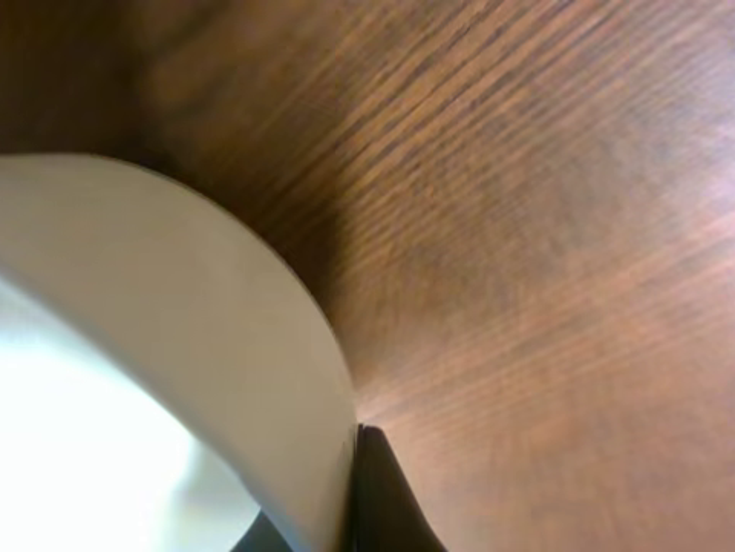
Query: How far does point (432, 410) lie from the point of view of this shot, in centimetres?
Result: 11.6
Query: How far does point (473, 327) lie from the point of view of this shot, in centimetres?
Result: 10.2
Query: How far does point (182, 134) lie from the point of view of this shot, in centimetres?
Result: 9.3
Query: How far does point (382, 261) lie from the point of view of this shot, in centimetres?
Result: 9.9
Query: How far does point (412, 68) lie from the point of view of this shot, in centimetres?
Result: 8.0
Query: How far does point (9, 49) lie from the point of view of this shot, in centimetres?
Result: 9.0
